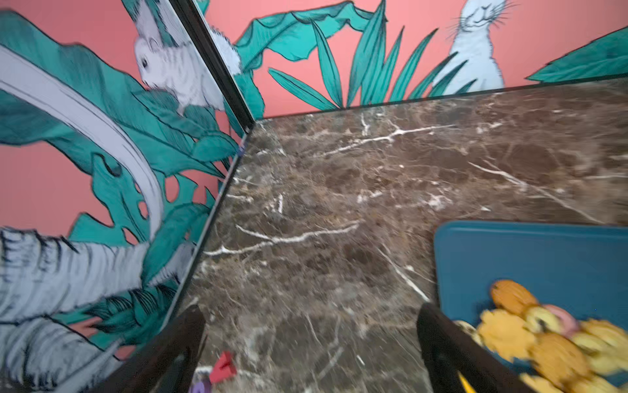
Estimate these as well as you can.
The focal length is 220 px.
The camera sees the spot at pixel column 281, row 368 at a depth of 10.8 in.
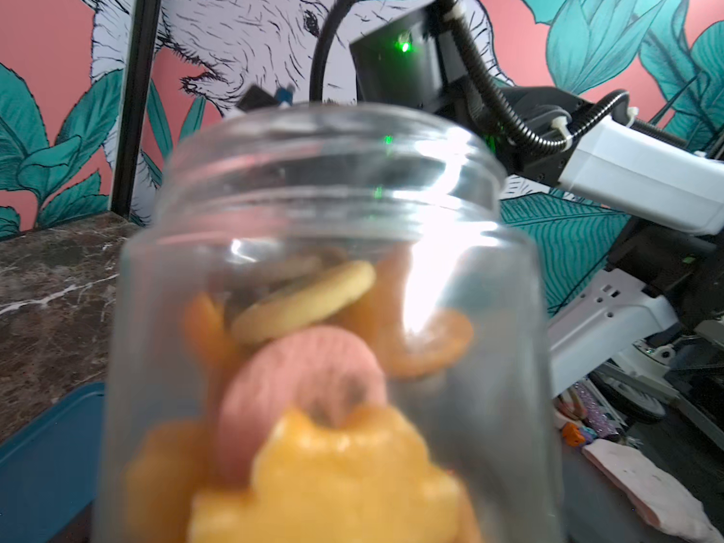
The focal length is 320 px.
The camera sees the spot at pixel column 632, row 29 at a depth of 21.1 in.
